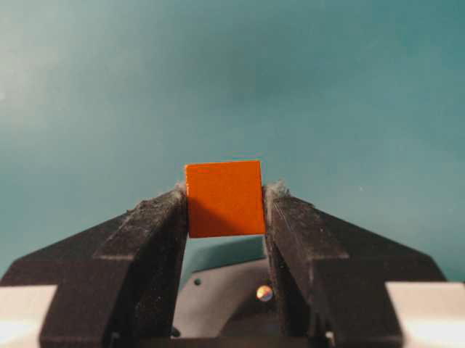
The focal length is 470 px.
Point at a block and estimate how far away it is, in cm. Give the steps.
Position in the image: (225, 202)
Endpoints: (188, 201), (262, 197)
Size in the image = √((262 − 188)² + (201 − 197)²) = 74 px
Physical size ≈ 2.5 cm
Distance from the camera = focal length × physical size / size in the image = 470 × 2.5 / 74 = 15.9 cm
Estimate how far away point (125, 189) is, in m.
0.360
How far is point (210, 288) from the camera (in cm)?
34.0
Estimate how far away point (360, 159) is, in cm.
34.8
